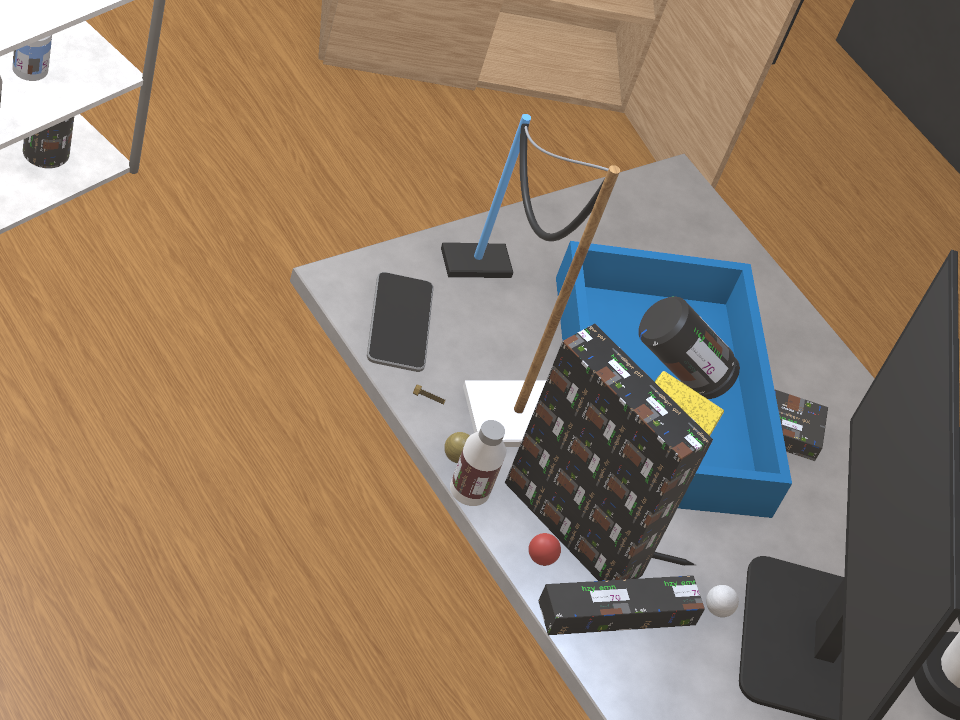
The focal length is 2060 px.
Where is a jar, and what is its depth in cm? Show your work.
Position in the image: (689, 347)
Edges: (650, 307), (728, 389)
Size in pixels = √((728 − 650)² + (389 − 307)²) = 113 px
Actual size ≈ 15.4 cm
Distance = focal length × actual size ÷ size in pixels = 2060 × 15.4 ÷ 113 = 280.7 cm
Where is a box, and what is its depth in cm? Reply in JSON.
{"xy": [801, 425], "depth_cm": 273.4}
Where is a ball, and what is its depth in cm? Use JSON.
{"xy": [544, 549], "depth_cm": 249.1}
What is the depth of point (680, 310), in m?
2.659
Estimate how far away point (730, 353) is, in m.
2.721
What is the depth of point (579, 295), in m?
2.729
